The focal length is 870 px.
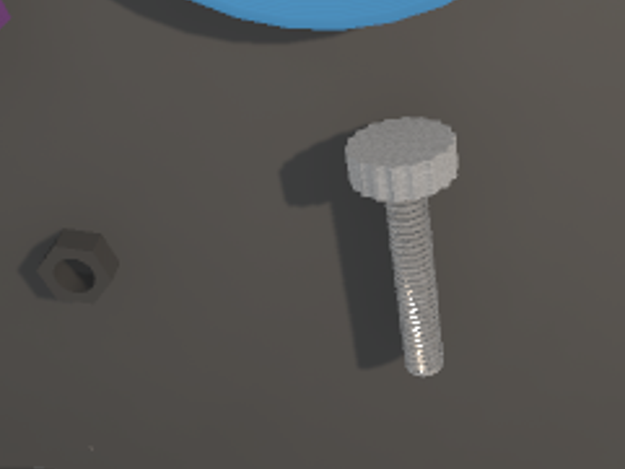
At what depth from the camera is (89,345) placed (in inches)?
15.27

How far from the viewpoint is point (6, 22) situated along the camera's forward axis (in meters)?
0.307

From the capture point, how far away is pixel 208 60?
315mm

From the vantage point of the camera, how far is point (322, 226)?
13.67 inches

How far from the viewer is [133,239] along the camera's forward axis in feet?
1.170

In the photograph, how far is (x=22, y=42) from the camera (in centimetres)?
31.6

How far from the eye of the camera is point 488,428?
399 mm

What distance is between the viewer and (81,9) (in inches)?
12.13

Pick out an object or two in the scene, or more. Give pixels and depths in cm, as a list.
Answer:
- nut (68, 275): 36.2 cm
- bolt (408, 172): 29.0 cm
